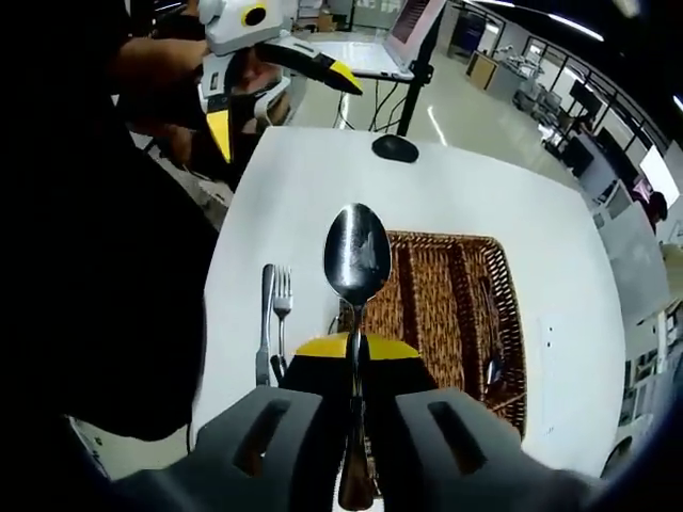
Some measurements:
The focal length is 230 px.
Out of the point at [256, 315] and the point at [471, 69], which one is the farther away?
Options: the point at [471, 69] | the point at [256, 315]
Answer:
the point at [471, 69]
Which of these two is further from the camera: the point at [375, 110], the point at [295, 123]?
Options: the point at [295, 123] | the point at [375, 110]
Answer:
the point at [375, 110]
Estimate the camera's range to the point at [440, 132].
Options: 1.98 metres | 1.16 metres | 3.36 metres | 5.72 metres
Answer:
1.98 metres
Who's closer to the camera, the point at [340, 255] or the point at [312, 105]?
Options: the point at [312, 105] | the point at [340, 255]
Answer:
the point at [340, 255]
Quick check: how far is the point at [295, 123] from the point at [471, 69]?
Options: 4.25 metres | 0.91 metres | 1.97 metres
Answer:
4.25 metres
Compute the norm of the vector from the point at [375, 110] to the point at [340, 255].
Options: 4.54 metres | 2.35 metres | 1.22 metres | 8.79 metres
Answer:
2.35 metres
